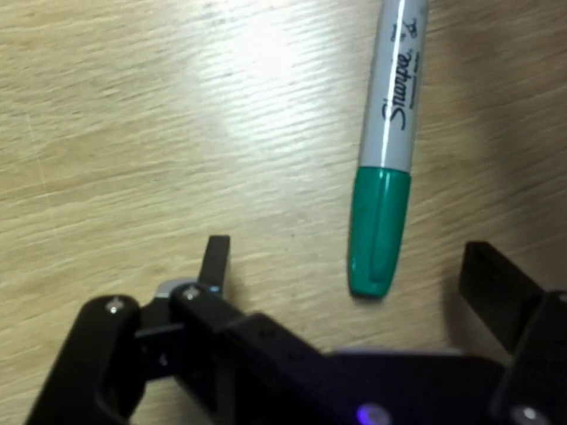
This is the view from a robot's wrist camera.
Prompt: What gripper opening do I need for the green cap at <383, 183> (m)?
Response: I'd say 0.021 meters.

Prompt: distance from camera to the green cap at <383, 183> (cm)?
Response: It's about 17.5 centimeters away.

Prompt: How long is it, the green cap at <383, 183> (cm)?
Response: Somewhere around 5.3 centimeters.

